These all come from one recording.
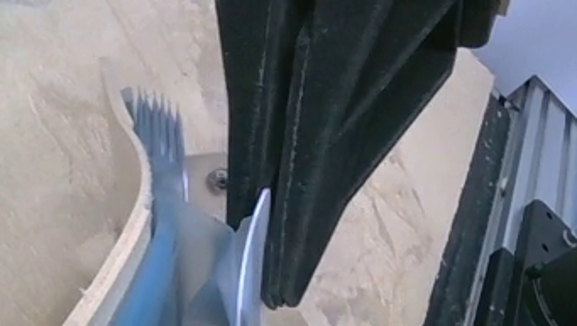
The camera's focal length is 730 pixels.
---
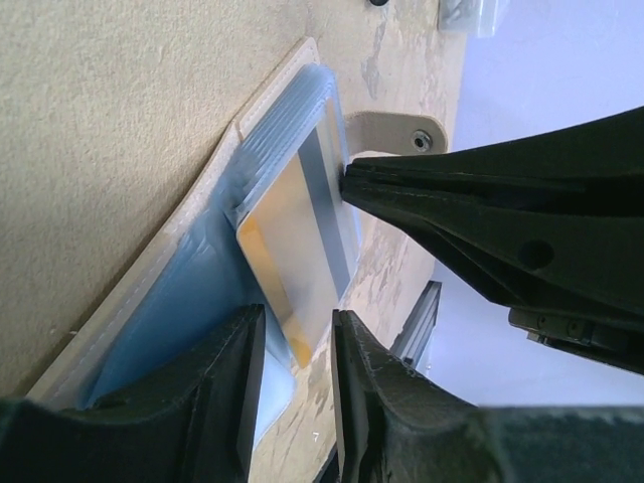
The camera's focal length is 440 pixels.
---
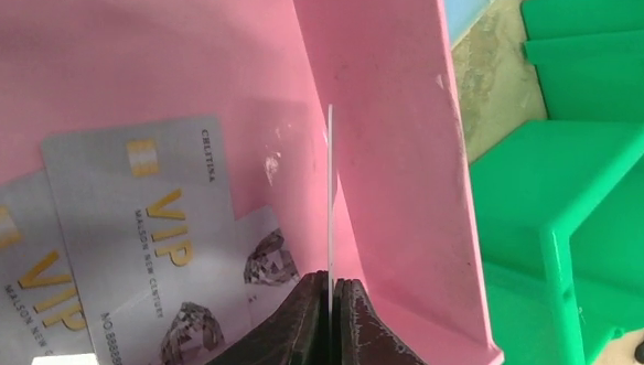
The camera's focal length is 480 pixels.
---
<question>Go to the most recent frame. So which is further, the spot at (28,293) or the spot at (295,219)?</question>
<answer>the spot at (295,219)</answer>
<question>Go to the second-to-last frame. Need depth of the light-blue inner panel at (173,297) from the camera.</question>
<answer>0.11 m</answer>
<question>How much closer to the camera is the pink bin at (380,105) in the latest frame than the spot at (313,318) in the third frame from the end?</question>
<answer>0.15 m</answer>
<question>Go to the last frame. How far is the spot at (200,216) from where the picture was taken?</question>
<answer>0.17 m</answer>
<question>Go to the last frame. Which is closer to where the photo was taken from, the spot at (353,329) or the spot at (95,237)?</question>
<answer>the spot at (353,329)</answer>
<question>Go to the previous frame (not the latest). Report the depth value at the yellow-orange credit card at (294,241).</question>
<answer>0.15 m</answer>
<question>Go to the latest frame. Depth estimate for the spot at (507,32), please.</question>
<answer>0.26 m</answer>
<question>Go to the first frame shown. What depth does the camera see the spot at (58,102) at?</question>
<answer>0.30 m</answer>
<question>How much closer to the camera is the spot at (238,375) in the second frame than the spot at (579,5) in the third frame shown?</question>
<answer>0.12 m</answer>
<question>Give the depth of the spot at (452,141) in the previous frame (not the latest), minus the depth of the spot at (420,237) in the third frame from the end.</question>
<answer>0.19 m</answer>
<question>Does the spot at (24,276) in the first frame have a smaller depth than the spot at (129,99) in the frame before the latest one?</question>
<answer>nope</answer>
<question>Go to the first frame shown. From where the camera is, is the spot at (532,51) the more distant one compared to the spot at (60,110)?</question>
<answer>yep</answer>
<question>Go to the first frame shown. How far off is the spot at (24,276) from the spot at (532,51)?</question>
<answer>0.54 m</answer>
